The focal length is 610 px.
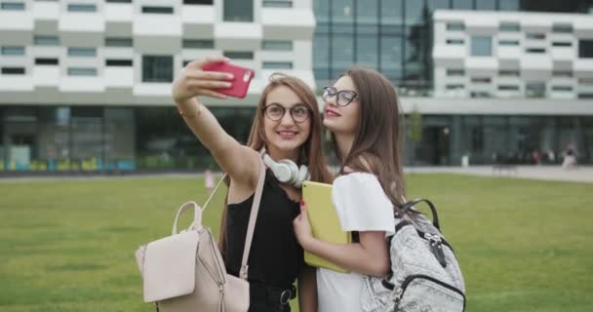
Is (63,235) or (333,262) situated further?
(63,235)

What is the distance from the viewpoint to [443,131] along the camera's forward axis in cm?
4859

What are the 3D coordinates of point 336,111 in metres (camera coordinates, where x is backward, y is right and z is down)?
(-2.89, 0.19, -0.21)

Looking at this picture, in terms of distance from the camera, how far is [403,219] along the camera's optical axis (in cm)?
262

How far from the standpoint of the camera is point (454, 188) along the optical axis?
2450cm

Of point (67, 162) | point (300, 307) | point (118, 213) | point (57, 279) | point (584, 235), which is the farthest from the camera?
point (67, 162)

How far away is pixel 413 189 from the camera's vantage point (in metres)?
23.9

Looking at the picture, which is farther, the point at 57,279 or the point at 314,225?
the point at 57,279

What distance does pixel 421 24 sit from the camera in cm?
4897

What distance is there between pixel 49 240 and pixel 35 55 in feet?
106

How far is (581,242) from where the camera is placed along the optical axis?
11.1 m

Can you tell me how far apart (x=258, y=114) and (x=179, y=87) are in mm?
693

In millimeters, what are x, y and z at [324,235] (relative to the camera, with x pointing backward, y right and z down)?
(-2809, 128, 365)

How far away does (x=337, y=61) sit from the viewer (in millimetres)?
47438

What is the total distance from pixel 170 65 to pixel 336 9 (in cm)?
1422

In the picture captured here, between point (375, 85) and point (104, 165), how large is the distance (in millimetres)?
41503

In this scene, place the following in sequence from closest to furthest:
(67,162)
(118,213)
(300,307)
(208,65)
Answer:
(208,65)
(300,307)
(118,213)
(67,162)

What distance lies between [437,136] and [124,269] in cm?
4247

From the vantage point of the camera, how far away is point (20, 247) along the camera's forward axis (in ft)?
36.3

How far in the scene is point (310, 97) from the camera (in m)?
3.05

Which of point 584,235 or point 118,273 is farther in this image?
point 584,235

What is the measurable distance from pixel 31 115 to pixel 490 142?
113 ft

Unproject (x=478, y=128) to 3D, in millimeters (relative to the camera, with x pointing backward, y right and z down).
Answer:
(-48594, 14458, -2209)
